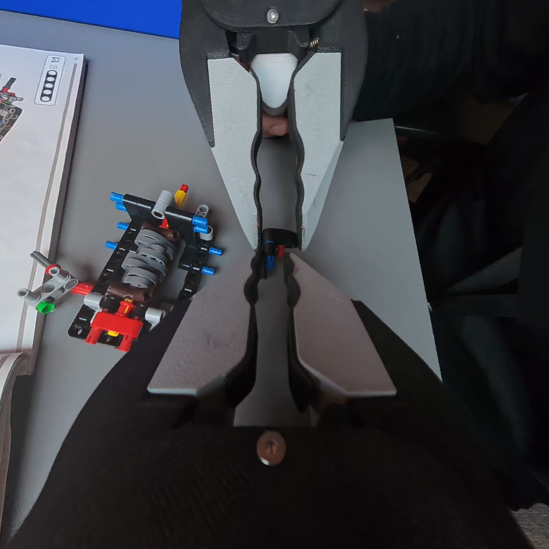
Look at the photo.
Depth estimate for the blue strip at column 76, row 6, please. Report lengths in millimeters. Roughly is fine. Answer: approx. 232 mm
More than 600 mm between the camera and the surface at column 412, row 98? Answer: no
Can you tell how far the blue pin at column 269, row 260 is from the camera in millimeters? Roughly is fine. Answer: approx. 151 mm
depth check: the grey table at column 146, row 142 beyond the black rectangular frame assembly at column 149, row 267? Answer: yes
Determine whether the surface at column 117, row 293 is positioned farther from the camera than the surface at column 247, row 322. Answer: yes
